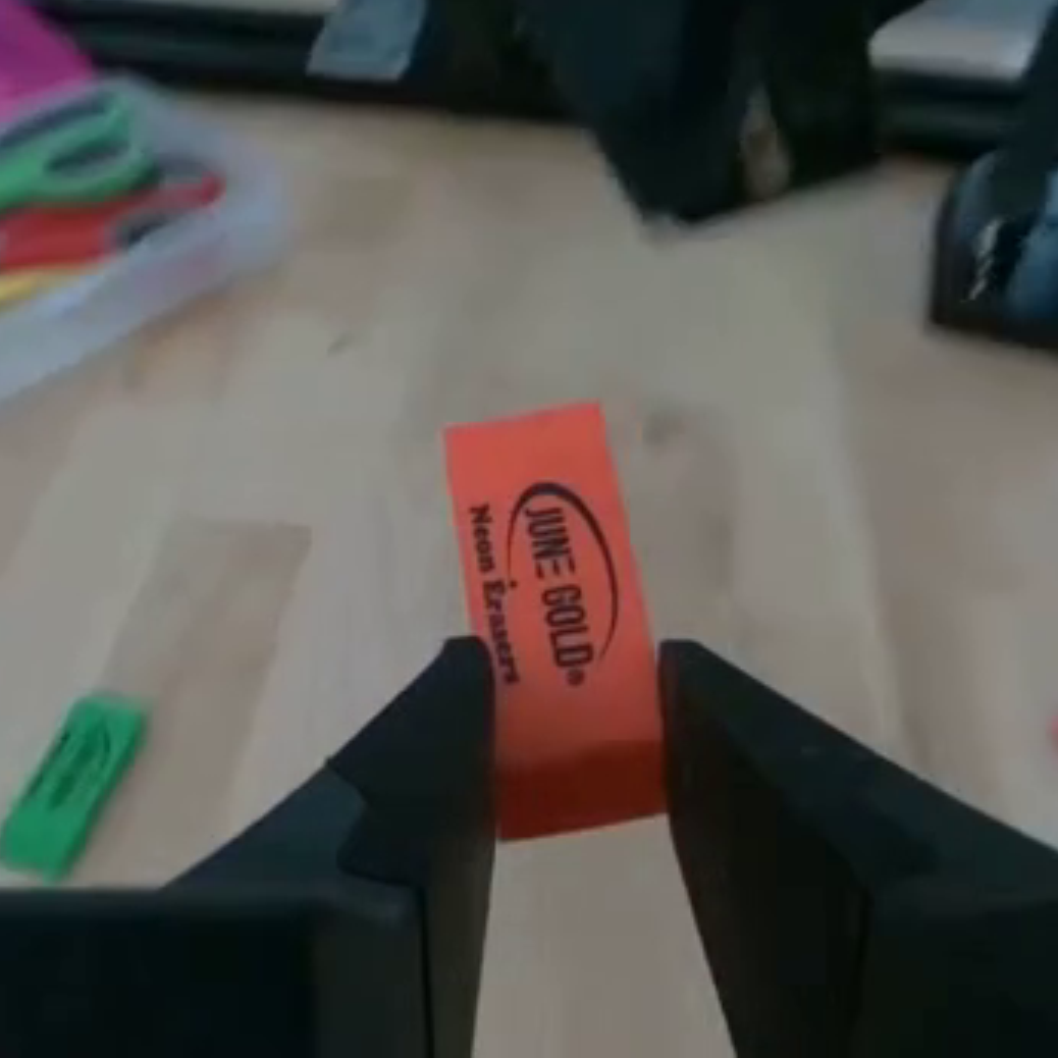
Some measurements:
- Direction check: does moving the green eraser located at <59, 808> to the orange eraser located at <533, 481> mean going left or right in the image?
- Right
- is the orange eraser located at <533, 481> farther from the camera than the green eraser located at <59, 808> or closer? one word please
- Closer
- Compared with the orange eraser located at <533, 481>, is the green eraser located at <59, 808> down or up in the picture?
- Down
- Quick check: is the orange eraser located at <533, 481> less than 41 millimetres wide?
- Yes
